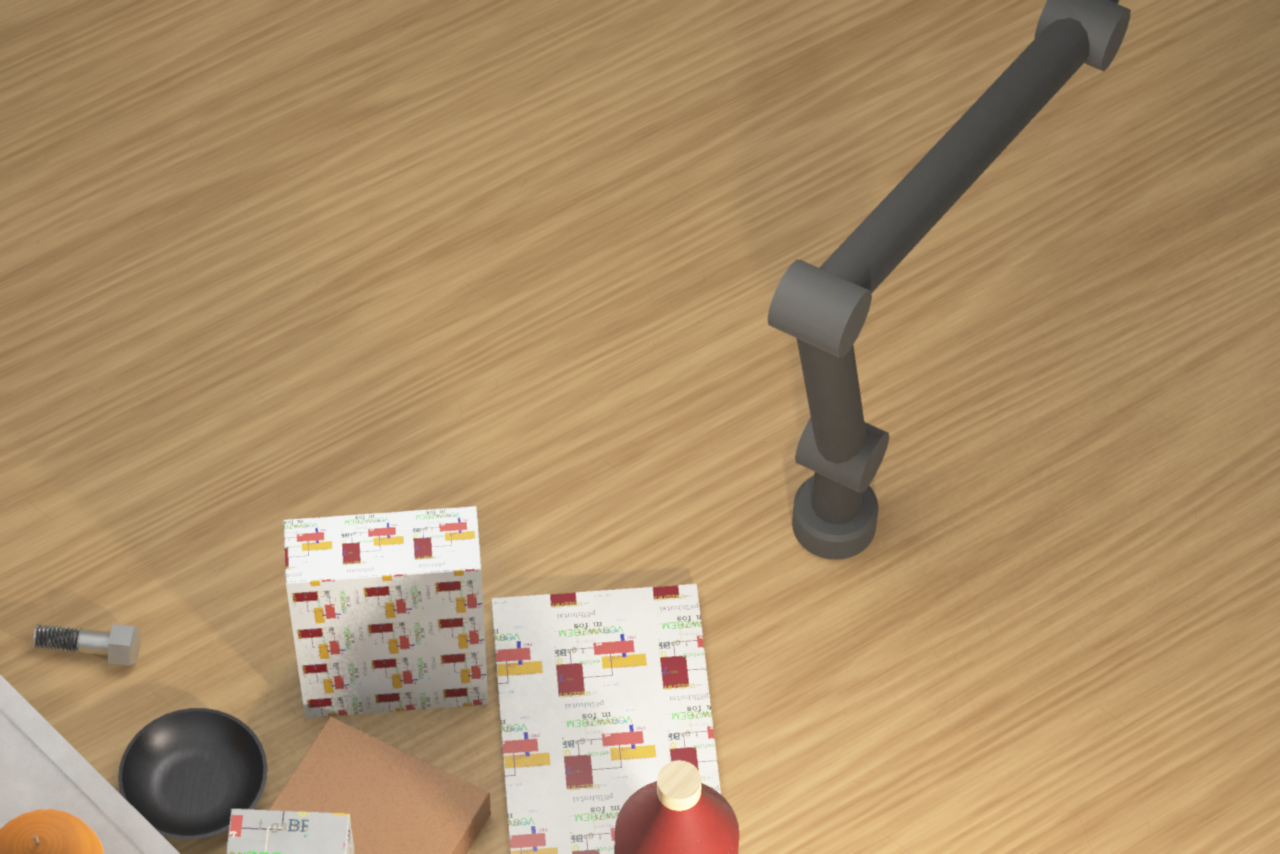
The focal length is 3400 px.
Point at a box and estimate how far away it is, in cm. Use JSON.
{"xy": [385, 795], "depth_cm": 262.2}
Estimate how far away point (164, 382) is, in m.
2.884
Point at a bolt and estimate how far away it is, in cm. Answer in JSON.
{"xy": [92, 641], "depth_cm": 271.3}
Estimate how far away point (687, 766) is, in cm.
233.0
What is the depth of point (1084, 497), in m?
2.828
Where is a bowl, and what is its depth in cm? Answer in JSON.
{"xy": [193, 772], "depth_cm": 267.0}
